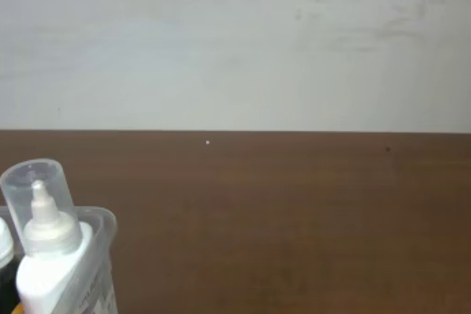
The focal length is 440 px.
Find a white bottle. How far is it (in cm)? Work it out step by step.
Pixel: (53, 235)
Endpoints: (25, 250), (91, 240)
Size in the image = √((91 − 25)² + (250 − 240)²) = 67 px
Actual size ≈ 3.4 cm
Distance from the camera = focal length × actual size ÷ size in the image = 440 × 3.4 ÷ 67 = 22.3 cm
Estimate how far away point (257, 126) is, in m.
0.63
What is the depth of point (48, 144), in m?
0.62
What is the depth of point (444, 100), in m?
0.59
